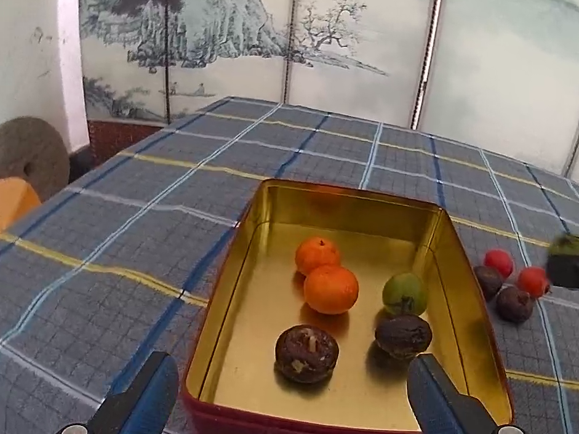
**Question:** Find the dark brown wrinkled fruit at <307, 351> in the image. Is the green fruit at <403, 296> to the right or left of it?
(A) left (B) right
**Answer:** (B) right

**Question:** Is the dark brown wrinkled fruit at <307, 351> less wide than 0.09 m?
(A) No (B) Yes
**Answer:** (B) Yes

